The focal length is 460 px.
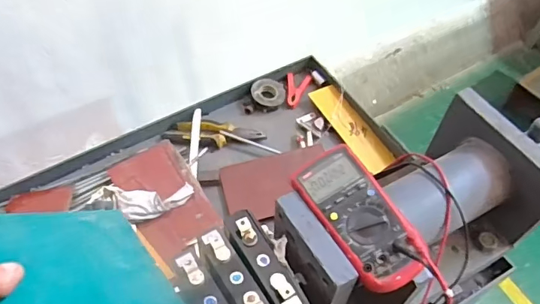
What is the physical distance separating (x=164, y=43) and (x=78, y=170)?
52.1 cm

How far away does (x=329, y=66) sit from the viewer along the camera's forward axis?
178.8 centimetres

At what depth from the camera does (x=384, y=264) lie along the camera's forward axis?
0.510 metres

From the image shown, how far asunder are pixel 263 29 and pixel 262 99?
1.850ft

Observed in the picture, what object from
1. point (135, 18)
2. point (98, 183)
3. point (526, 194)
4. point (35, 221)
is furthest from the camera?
point (135, 18)

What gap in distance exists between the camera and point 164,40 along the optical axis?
1311 mm

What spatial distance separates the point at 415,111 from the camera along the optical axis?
6.567 feet

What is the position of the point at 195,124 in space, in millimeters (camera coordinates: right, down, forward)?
(-159, -56, 972)

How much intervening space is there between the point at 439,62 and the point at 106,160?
4.998 ft

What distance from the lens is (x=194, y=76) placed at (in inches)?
57.22

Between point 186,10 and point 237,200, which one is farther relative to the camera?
point 186,10

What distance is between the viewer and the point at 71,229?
1.340ft

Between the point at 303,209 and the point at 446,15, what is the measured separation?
1.639 m

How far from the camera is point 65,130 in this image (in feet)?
4.547

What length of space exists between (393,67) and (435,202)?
4.465 feet

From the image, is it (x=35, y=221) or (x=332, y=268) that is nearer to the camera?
(x=35, y=221)

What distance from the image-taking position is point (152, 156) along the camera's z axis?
2.922ft

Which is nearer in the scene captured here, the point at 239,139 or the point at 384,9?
the point at 239,139

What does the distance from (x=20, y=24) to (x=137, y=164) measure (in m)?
0.515

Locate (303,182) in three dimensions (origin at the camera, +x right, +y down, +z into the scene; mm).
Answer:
(39, 37, 571)

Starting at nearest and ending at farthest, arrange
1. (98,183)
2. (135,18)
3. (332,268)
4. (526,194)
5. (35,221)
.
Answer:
1. (35,221)
2. (332,268)
3. (526,194)
4. (98,183)
5. (135,18)

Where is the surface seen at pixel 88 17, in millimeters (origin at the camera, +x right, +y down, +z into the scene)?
(-455, -335, 1154)

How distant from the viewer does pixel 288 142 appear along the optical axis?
38.06 inches
